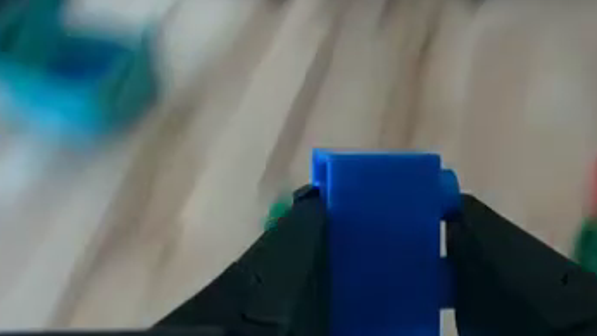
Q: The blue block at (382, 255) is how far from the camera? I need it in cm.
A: ~9 cm
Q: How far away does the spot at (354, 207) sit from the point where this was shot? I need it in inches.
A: ~4 in
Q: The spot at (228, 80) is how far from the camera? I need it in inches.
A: ~19 in
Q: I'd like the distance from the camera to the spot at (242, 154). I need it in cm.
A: ~41 cm
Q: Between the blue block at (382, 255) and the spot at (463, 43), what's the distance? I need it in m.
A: ~0.40 m
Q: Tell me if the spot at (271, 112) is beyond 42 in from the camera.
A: no
